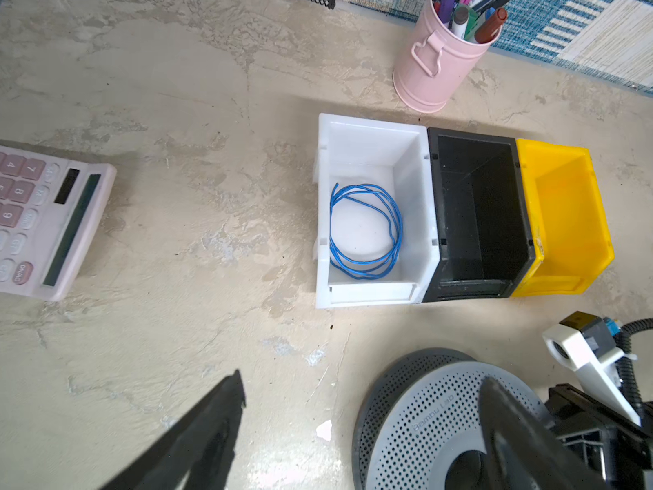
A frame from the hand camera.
Question: Which way should a virtual pan shift the view, right or left, so that the black bin at (x=486, y=246) drifts toward the edge?
Options: left | right
Answer: left

Question: With the gripper at the image centre, which of its sides is more likely to bump the pink calculator, right or left?
Options: right | left
Answer: left

Question: Suppose the planner flips the frame vertically. Which side, left or right, holds the black bin at (x=486, y=246)?
Options: left | right
Answer: right

Question: To get the grey perforated spool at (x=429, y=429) sliding away from the pink calculator, which side of it do I hit, left or right, camera view?
Options: left | right
Answer: left

